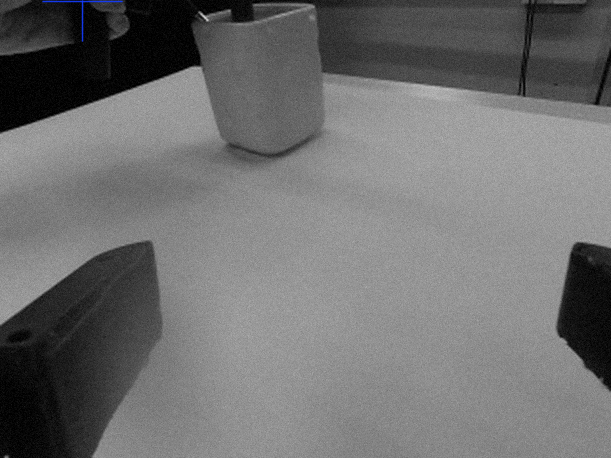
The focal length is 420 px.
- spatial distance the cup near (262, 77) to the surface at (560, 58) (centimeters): 127.0
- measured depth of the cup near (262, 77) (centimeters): 31.7
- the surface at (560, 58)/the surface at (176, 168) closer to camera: surface at (176, 168)
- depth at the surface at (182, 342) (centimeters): 20.4
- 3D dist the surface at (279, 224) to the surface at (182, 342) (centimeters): 10.3
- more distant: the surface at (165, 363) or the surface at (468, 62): surface at (468, 62)
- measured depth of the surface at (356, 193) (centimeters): 29.6
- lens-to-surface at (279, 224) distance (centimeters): 27.7
